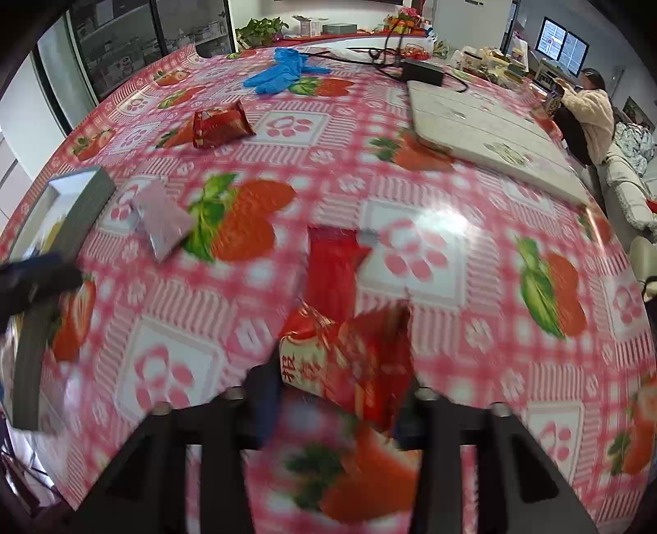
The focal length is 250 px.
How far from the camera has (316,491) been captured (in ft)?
0.304

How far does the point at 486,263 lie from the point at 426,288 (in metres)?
0.052

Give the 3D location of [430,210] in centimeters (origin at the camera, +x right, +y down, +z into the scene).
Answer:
(7.0, -4.9, 16.3)

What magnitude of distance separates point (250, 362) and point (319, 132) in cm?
20.0

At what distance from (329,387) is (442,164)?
19.8cm

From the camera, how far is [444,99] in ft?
0.784

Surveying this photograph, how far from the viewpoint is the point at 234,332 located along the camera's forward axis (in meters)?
0.128

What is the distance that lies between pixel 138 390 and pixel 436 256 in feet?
0.663

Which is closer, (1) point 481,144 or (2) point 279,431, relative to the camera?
(2) point 279,431

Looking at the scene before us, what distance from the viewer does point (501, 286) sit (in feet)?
0.456

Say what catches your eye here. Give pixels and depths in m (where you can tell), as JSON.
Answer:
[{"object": "blue gloves", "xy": [279, 74], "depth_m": 0.261}, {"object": "red snack pack", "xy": [349, 357]}, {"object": "white box", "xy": [82, 197]}, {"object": "pink snack packet", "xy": [164, 218], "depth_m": 0.151}]

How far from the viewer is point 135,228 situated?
160 millimetres

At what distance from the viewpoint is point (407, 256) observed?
0.482 ft

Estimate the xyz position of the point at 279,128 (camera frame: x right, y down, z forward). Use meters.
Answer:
(-0.050, -0.147, 0.210)

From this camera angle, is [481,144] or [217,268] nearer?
[217,268]

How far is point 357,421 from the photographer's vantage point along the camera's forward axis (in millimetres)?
109

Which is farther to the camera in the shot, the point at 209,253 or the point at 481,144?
the point at 481,144

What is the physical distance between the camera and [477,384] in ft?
0.376
